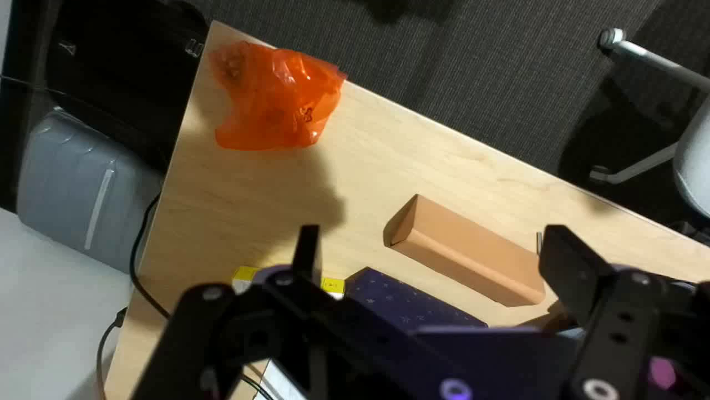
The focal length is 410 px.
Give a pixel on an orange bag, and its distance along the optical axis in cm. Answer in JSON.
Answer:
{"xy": [278, 100], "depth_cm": 42.0}

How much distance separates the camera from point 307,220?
1.573 feet

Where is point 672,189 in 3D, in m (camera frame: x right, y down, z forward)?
(0.943, -0.036, 1.218)

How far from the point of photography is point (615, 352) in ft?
0.27

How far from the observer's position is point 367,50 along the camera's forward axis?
3.757 ft

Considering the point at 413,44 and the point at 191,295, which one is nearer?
the point at 191,295

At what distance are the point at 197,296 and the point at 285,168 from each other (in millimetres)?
362

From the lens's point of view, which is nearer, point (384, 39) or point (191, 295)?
point (191, 295)

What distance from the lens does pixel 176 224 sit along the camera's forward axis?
49.0 centimetres

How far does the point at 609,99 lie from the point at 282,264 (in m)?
1.10

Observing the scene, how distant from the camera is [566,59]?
1.12 metres

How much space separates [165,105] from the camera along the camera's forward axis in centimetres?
111.6

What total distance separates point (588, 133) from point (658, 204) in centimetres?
32.0

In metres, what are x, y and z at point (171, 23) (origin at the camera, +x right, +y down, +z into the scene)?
(-0.487, -0.466, 1.067)

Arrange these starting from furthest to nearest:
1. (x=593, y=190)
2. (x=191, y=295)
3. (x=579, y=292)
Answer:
(x=593, y=190) > (x=579, y=292) > (x=191, y=295)

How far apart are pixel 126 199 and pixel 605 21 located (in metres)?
1.37

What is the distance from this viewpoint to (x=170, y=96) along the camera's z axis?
1.11m

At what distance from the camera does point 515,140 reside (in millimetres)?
1203
